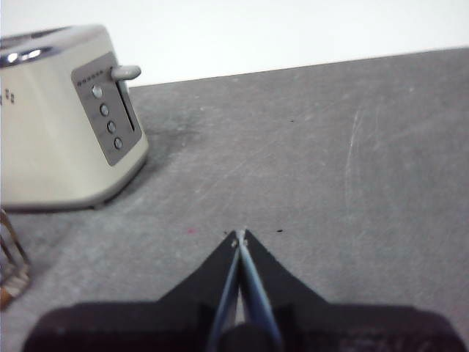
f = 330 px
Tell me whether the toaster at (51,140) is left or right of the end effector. Left.
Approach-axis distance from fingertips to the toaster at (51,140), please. 22.0 centimetres.
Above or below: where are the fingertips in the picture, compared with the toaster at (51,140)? Below.
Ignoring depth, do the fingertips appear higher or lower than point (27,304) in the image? Higher.
